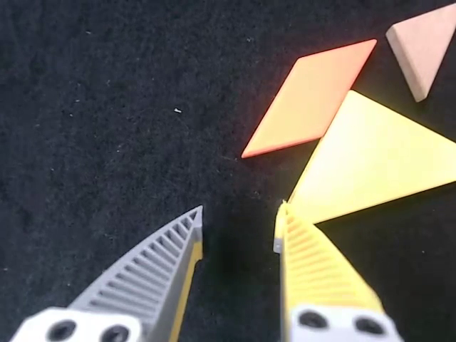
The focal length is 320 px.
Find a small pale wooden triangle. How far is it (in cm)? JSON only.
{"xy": [424, 46], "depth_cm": 14.2}
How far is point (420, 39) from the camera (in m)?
0.142
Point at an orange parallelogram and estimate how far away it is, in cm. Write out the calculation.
Location: (310, 96)
Edges: (283, 83), (335, 113)
Size in pixels = √((335 - 283)² + (113 - 83)²) = 60 px
True size ≈ 2.6 cm
Distance from the camera = focal length × true size / size in pixels = 320 × 2.6 / 60 = 13.9 cm
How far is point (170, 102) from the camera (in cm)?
14.4
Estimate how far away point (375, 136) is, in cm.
13.5
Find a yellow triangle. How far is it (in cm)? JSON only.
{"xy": [377, 164], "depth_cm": 13.4}
